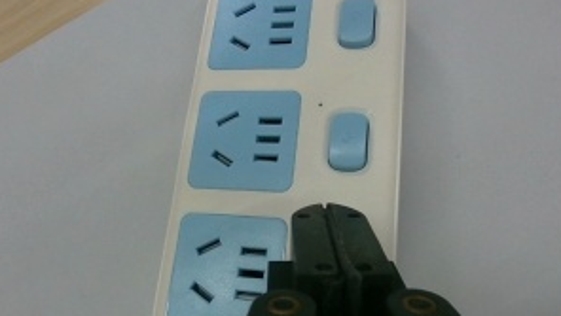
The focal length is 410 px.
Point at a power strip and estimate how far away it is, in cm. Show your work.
Pixel: (289, 133)
Opposite edges: (180, 157), (396, 189)
Apparent size = sqrt((396 - 180)**2 + (189 - 157)**2) = 218 px
Actual size ~ 6.8 cm
Depth = focal length * actual size / apparent size = 410 * 6.8 / 218 = 12.8 cm
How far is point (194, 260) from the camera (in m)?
0.12
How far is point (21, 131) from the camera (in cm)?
18.7
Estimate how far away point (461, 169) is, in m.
0.14
